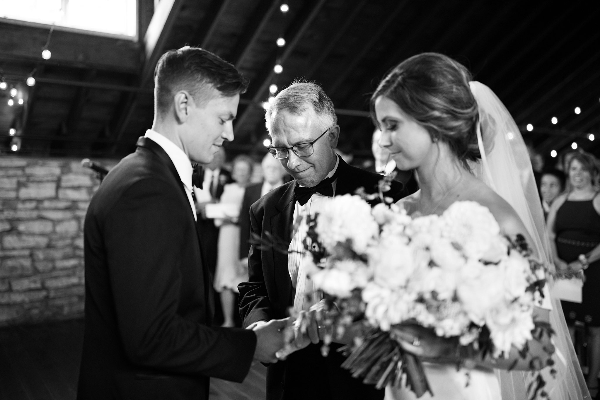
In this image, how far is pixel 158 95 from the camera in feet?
5.30

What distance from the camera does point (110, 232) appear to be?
1.38m

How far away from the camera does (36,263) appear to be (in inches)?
249

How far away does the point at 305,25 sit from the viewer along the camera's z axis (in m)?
6.32

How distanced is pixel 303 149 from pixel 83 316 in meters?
5.67

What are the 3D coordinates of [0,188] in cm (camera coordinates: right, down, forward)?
(-361, -14, 617)

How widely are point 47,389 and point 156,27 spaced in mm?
3921

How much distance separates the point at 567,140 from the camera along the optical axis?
35.2 feet

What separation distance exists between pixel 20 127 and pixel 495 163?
6.20 meters

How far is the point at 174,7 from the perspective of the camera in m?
5.54

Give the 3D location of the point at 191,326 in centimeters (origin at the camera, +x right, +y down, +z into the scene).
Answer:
(-30, 35, 143)

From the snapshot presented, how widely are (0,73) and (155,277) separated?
5489mm

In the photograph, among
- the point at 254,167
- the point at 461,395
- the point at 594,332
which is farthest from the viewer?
the point at 254,167

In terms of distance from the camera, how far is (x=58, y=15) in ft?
18.8

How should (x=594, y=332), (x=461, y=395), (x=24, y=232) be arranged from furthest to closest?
(x=24, y=232), (x=594, y=332), (x=461, y=395)

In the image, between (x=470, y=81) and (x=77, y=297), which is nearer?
(x=470, y=81)

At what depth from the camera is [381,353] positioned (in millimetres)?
1361

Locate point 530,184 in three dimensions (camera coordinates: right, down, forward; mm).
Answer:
(926, -63, 2057)

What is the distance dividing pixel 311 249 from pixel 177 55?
29.5 inches

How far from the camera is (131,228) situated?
1.36m

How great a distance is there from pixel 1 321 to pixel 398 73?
20.5 ft

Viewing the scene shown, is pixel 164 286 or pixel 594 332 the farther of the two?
pixel 594 332
